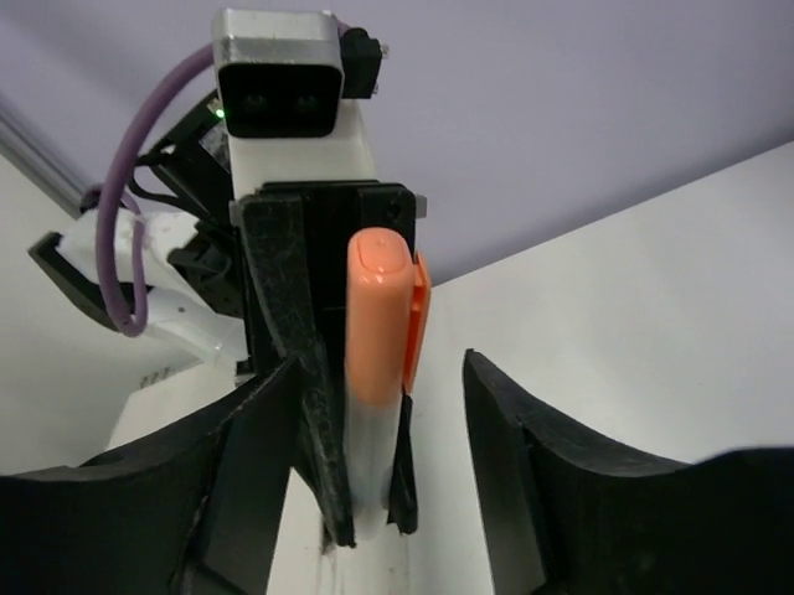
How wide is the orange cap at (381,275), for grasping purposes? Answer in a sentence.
The width across the orange cap at (381,275) works out to 1.5 centimeters.
